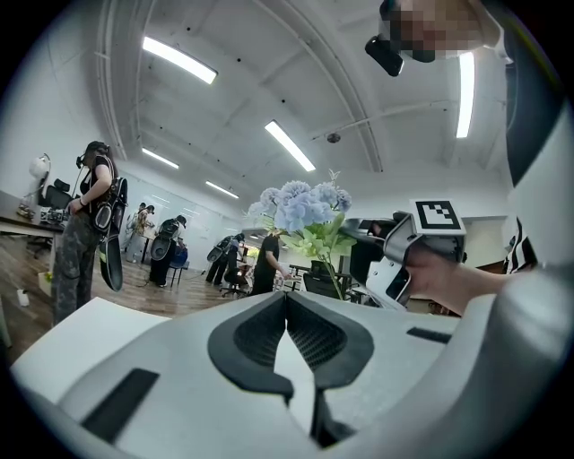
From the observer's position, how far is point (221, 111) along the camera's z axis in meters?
2.279

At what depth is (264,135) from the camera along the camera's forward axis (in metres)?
2.881

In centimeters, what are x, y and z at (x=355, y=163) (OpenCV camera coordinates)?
(172.1, -158.9, 296.9)

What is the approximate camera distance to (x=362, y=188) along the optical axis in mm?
3015

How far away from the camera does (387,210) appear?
100.48 inches

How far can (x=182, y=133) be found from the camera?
2.850 m

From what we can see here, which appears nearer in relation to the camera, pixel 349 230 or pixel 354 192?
pixel 349 230

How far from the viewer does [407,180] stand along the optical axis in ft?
7.617

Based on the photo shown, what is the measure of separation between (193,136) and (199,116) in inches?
33.69

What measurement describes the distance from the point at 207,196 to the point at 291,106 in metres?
4.379

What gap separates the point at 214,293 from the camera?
109.74 inches

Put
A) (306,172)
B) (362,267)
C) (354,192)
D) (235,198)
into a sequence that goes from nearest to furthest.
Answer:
(362,267)
(354,192)
(306,172)
(235,198)

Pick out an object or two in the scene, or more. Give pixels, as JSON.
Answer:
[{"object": "flowers", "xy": [301, 204]}]

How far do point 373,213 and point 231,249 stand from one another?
3.449m

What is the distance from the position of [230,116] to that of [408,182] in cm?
421.5

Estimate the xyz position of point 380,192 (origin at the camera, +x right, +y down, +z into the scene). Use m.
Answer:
(2.177, -0.812, 2.705)

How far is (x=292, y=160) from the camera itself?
354.5 cm
